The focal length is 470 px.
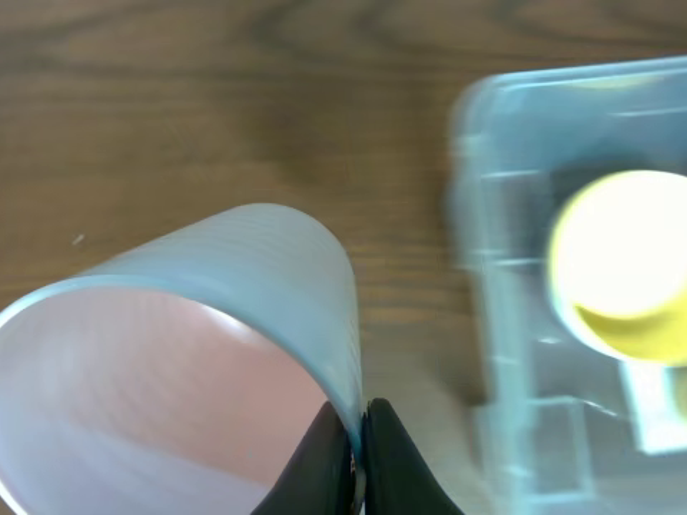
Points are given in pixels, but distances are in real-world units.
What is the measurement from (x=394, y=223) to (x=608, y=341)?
0.17 meters

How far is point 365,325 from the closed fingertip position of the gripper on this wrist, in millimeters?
257

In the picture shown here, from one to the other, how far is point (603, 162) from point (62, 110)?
0.43 m

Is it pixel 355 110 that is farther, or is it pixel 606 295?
pixel 355 110

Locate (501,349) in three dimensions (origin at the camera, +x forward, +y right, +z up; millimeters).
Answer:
(345, 118, -69)

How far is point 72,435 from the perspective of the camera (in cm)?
11.4

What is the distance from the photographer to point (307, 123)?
370 millimetres

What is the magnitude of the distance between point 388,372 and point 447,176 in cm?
15.7

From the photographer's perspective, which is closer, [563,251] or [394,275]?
[563,251]

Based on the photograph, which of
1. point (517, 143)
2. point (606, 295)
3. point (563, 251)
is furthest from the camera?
point (517, 143)

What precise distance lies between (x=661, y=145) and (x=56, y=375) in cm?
38.5

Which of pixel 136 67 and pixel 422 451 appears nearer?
pixel 422 451

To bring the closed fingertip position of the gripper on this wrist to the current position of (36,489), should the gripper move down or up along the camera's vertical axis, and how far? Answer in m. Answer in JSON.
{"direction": "down", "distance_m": 0.018}

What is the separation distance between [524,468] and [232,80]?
0.37 m

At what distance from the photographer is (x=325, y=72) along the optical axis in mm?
374

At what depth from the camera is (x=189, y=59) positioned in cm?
37.7

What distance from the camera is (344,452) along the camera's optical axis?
7.3cm

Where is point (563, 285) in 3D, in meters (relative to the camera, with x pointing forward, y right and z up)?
(0.286, 0.136, -0.017)

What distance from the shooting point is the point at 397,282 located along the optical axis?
1.163 ft

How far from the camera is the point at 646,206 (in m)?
0.30

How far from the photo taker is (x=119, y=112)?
374mm

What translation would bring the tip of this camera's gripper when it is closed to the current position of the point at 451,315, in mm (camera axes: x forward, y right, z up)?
(256, 82, -10)

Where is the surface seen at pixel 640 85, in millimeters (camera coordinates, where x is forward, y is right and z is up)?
(241, 156, 91)

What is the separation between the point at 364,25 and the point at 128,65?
19.5 centimetres

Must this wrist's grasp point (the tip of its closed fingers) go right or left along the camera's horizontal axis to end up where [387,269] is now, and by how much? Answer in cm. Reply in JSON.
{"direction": "right", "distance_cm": 3.4}

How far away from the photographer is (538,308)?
1.140ft

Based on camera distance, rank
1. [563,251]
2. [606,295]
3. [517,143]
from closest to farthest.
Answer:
[563,251] < [606,295] < [517,143]
